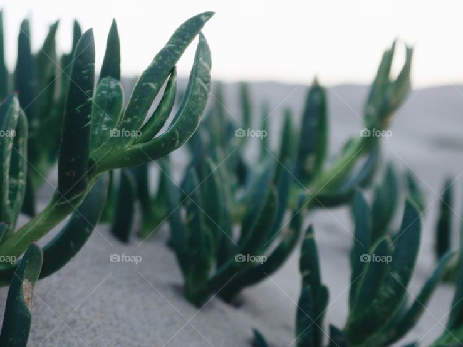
Prompt: Tell me how far into the scene the green succulent leaf at column 77, row 122 sits, measured from the camera.
a: 28 centimeters
b: 39 centimeters
Response: b

Prompt: Kindly provide the distance between the green succulent leaf at column 77, row 122 and the spot at column 404, row 258.
a: 63 centimeters
b: 19 centimeters
c: 35 centimeters
d: 11 centimeters
Response: b

Prompt: What's the camera depth reading for the spot at column 404, row 258?
a: 23 centimeters
b: 6 centimeters
c: 46 centimeters
d: 12 centimeters
Response: c

Prompt: The spot at column 245, row 255 closer than 40 centimeters to the lens?
a: Yes
b: No
Response: b

